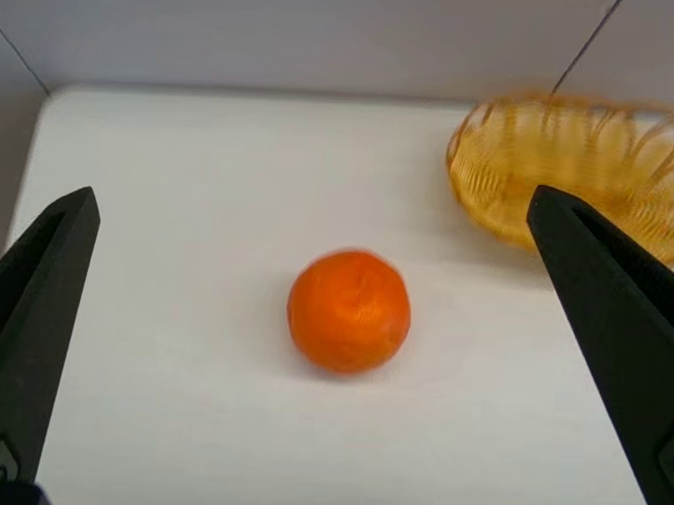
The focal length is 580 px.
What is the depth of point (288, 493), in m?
0.36
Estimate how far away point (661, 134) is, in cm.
38.8
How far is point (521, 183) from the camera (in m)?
0.41
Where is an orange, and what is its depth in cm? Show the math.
Pixel: (350, 310)
Endpoints: (337, 253), (360, 371)
Span in the image = sqrt((360 - 337)^2 + (371 - 253)^2) = 120 px
Real span ≈ 7.1 cm
Distance from the camera = focal length * real span / span in the image = 580 * 7.1 / 120 = 34.3 cm
